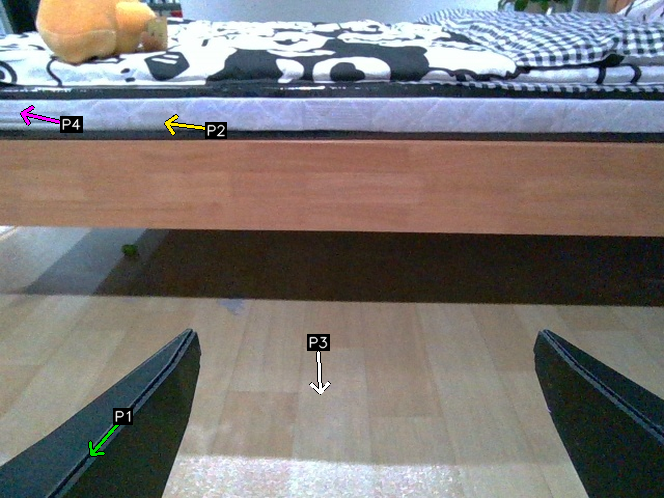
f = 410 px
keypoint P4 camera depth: 69.8 centimetres
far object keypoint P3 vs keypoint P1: keypoint P3
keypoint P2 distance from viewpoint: 70.3 centimetres
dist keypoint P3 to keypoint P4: 71.8 centimetres
